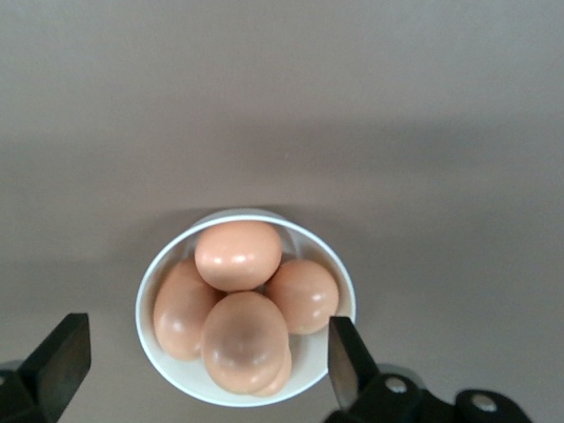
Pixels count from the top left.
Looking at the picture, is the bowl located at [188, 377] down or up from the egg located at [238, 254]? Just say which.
Down
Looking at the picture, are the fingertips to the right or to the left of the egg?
Left
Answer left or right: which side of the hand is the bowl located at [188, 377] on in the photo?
Left
